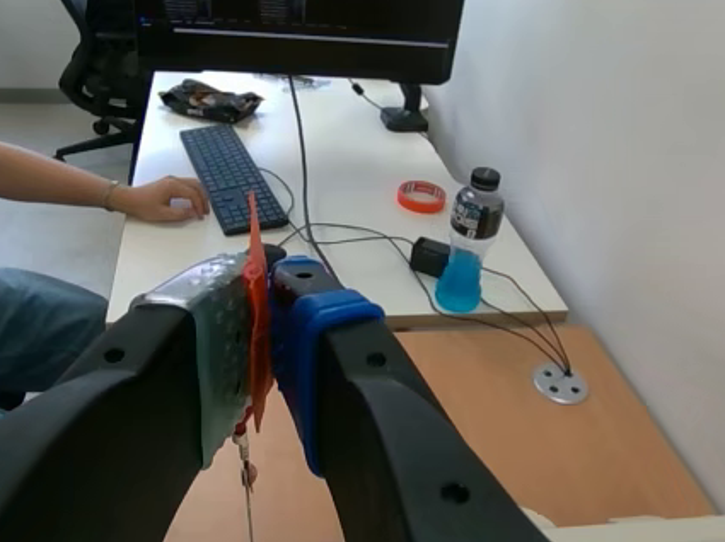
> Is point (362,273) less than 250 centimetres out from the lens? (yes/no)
yes
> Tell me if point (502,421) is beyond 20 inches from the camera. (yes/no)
yes
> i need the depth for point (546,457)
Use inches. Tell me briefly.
The range from the camera to point (546,457) is 32.4 inches.
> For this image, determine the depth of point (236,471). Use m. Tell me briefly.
Point (236,471) appears at a camera distance of 0.753 metres.
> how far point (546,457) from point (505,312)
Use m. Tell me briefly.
Straight-line distance, point (546,457) to point (505,312): 0.266 metres.
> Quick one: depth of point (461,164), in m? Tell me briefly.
In camera coordinates, point (461,164) has a depth of 1.527 metres.
